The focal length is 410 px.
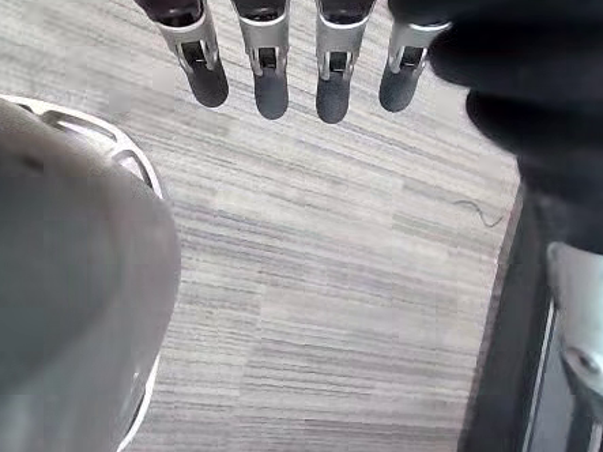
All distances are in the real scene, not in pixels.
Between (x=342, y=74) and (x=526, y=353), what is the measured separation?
2.293 ft

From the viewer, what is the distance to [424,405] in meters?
0.767

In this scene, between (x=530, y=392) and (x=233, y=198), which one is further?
(x=530, y=392)

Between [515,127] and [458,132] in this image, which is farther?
[458,132]

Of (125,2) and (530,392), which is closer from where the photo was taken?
(125,2)

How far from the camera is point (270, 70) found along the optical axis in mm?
145

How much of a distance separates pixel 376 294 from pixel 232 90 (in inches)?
15.52

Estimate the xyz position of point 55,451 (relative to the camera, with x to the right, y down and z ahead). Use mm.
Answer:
(-90, 82, 159)

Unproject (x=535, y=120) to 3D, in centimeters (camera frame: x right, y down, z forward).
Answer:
(3.8, -1.7, 6.5)

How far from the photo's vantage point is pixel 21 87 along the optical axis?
0.475 meters

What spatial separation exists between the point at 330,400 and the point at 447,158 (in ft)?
1.482

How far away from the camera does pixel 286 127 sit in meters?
0.592

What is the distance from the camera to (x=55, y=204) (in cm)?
15.7

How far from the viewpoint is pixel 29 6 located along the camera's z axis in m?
0.466

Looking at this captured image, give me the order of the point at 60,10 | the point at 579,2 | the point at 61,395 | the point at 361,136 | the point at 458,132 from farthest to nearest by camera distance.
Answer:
the point at 458,132, the point at 361,136, the point at 60,10, the point at 61,395, the point at 579,2

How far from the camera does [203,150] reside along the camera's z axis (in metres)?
0.556

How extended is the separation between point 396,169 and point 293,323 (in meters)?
0.296

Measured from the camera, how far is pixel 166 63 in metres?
0.523

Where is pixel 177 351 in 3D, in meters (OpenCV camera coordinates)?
(-0.171, 0.174, 0.590)

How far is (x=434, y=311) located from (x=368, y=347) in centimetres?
14.3

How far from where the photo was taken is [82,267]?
16.3cm

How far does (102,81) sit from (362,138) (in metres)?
0.363

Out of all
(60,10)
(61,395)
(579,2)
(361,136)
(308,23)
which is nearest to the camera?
(579,2)
